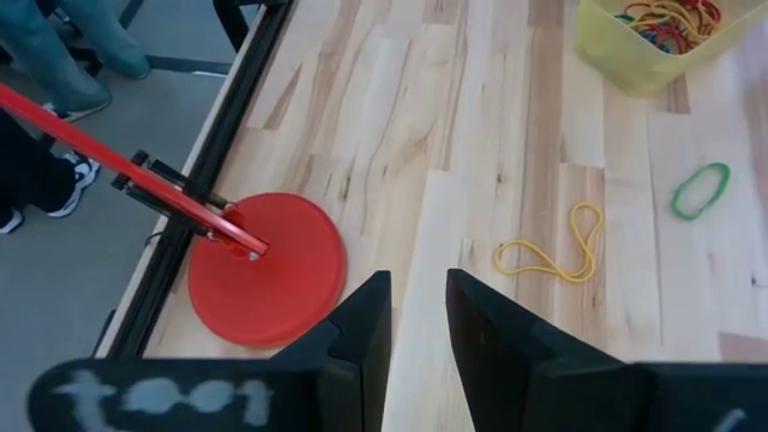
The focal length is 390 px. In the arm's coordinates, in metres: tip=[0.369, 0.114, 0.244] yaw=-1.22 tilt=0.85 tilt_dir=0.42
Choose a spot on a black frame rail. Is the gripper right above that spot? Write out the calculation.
Black frame rail: pixel (148, 301)
Spot straight below the gripper: (426, 384)
Offset right in the image ~ -0.253 m
Offset up in the image ~ 0.071 m
Image right, in the arm's axes = (cos(yaw), sin(yaw)) = (cos(-1.22), sin(-1.22)) = (0.344, -0.939)
Image up, in the arm's axes = (-sin(yaw), cos(yaw)) = (0.939, 0.344)
Move = offset right * image right + offset up * image up = -0.253 * (0.344, -0.939) + 0.071 * (0.939, 0.344) = (-0.020, 0.262) m
Goal = tip + move = (0.369, 0.114) + (-0.020, 0.262) = (0.349, 0.376) m
Distance to move = sqrt((-0.020)**2 + 0.262**2) = 0.263 m
Lined up (within 0.02 m)? 0.263 >= 0.02, so no
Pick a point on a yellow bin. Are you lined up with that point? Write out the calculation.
Yellow bin: pixel (633, 64)
Spot straight below the gripper: (426, 384)
Offset right in the image ~ 0.230 m
Offset up in the image ~ 0.296 m
Image right, in the arm's axes = (cos(yaw), sin(yaw)) = (cos(-1.22), sin(-1.22)) = (0.344, -0.939)
Image up, in the arm's axes = (-sin(yaw), cos(yaw)) = (0.939, 0.344)
Move = offset right * image right + offset up * image up = 0.230 * (0.344, -0.939) + 0.296 * (0.939, 0.344) = (0.357, -0.114) m
Goal = tip + move = (0.369, 0.114) + (0.357, -0.114) = (0.726, 0.000) m
Distance to move = sqrt(0.357**2 + (-0.114)**2) = 0.375 m
Lined up (within 0.02 m)? 0.375 >= 0.02, so no
